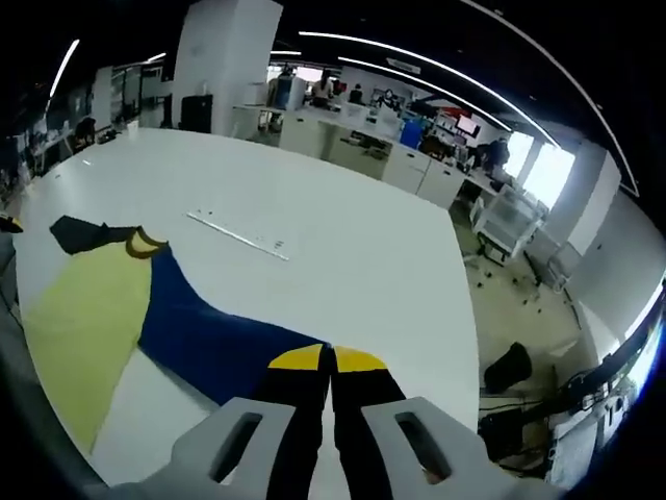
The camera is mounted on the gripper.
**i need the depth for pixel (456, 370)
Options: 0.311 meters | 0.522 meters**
0.311 meters

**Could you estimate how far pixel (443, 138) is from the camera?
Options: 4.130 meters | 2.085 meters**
4.130 meters

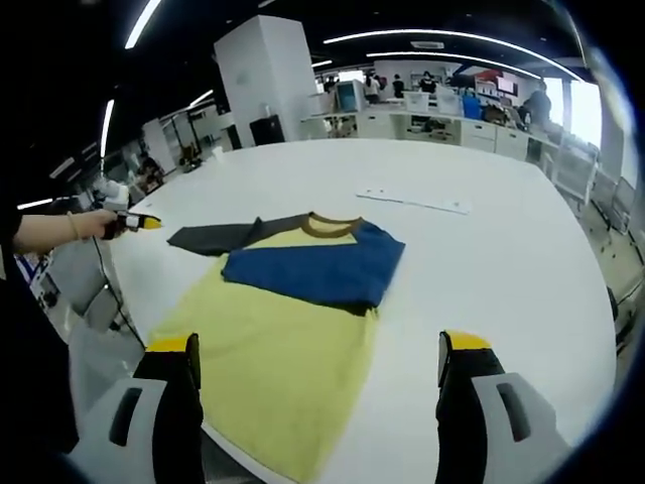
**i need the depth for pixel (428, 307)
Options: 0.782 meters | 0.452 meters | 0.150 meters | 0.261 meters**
0.261 meters

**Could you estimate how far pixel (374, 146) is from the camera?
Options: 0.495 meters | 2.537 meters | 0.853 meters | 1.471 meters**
0.853 meters

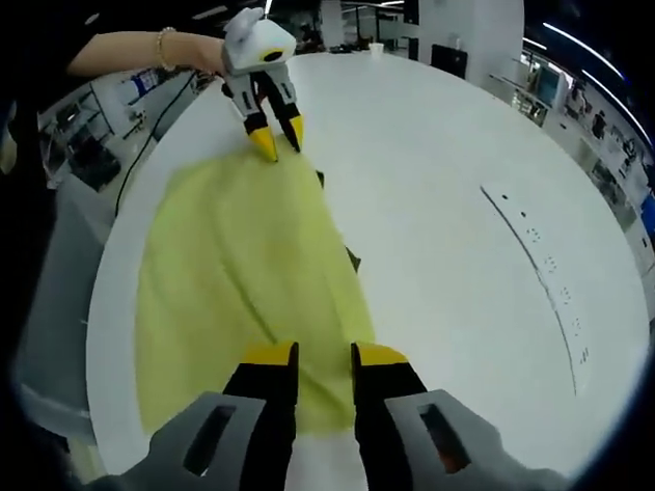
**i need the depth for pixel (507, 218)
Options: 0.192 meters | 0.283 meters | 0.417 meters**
0.192 meters

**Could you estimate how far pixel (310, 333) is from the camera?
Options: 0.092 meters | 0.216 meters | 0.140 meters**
0.140 meters

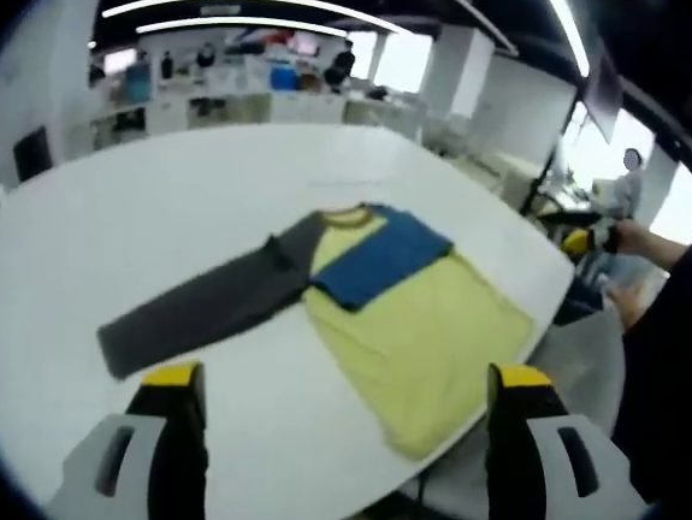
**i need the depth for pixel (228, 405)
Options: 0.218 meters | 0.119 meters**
0.218 meters

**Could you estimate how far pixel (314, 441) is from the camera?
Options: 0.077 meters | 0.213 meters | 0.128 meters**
0.213 meters

